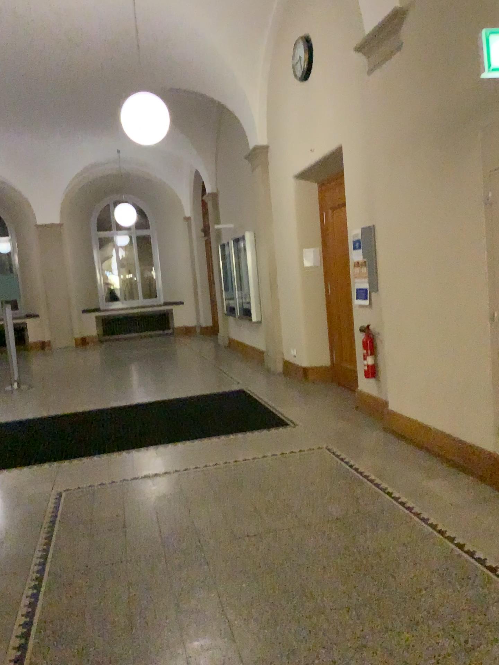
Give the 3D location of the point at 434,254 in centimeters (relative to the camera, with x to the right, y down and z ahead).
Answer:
(131, -50, 391)

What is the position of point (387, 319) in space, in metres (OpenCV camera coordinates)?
(1.18, -0.05, 4.68)

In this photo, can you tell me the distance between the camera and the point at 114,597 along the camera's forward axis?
2564mm

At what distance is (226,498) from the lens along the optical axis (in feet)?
11.8

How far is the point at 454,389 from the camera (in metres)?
3.84

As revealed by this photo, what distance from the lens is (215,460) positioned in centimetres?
442

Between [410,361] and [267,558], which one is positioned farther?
[410,361]

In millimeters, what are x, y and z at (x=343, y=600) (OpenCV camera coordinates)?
(410, 1192, 2398)

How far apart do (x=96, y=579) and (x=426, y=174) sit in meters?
3.28

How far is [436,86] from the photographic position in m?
3.66

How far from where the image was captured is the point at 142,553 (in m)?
2.95

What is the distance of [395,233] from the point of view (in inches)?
175

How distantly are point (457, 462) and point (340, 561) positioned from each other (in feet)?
4.88

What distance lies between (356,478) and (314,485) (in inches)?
12.0

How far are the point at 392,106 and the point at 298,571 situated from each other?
338cm

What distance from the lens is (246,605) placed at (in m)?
2.42

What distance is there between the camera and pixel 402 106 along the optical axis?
4098 mm

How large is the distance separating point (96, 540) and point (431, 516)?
1.90 m

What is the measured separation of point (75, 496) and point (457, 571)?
2505 millimetres
